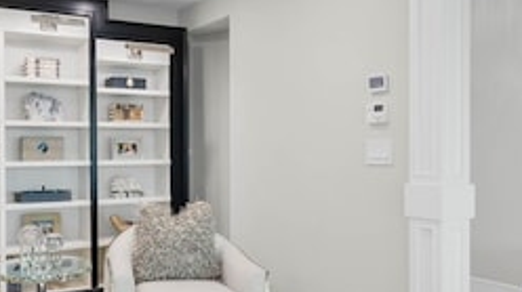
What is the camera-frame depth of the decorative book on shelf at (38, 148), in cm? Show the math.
Edges: (18, 148), (64, 148)
Real size parallel to the image plane ≈ 36.7 cm
Size in the image = 64 − 18 = 46 px
Focal length ≈ 590 px
Distance = focal length × real size / size in the image = 590 × 36.7 / 46 = 470.7 cm
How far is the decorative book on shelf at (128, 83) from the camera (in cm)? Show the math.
Edges: (103, 81), (147, 83)
Real size parallel to the image plane ≈ 36.7 cm
Size in the image = √((147 − 103)² + (83 − 81)²) = 44 px
Distance = focal length × real size / size in the image = 590 × 36.7 / 44 = 492.1 cm
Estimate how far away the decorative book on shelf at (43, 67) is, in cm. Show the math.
Edges: (20, 67), (61, 68)
Real size parallel to the image plane ≈ 32.3 cm
Size in the image = √((61 − 20)² + (68 − 67)²) = 41 px
Distance = focal length × real size / size in the image = 590 × 32.3 / 41 = 464.8 cm
